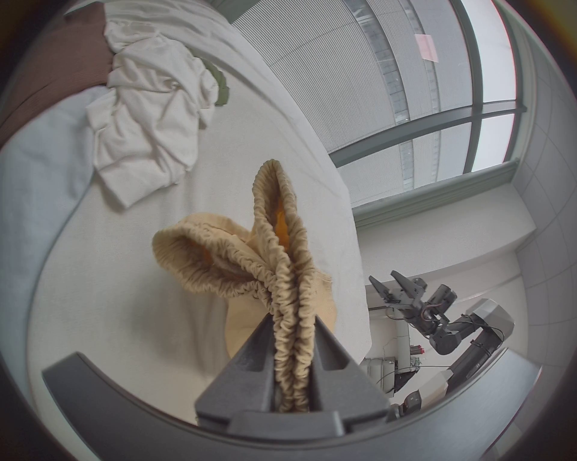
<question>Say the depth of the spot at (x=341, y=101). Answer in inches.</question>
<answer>36.3 in</answer>
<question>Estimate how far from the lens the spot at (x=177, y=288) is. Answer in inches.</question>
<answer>5.2 in</answer>
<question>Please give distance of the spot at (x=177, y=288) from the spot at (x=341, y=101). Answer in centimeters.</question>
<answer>139.4 cm</answer>
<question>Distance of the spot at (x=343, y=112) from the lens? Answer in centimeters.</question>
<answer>99.9 cm</answer>
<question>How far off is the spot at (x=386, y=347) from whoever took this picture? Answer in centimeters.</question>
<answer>168.3 cm</answer>
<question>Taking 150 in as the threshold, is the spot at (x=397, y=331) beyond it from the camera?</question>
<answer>no</answer>
